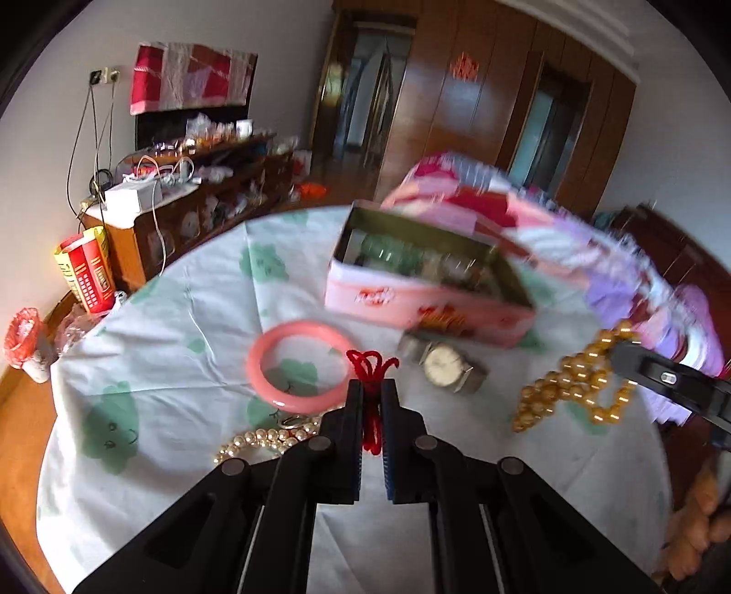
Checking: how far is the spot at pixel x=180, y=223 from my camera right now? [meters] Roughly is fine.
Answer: 0.9 m
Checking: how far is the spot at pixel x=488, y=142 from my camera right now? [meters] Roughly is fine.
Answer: 2.3 m
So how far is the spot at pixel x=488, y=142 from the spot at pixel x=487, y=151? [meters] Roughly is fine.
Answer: 0.1 m
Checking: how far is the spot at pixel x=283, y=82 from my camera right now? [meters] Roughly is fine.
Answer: 1.7 m
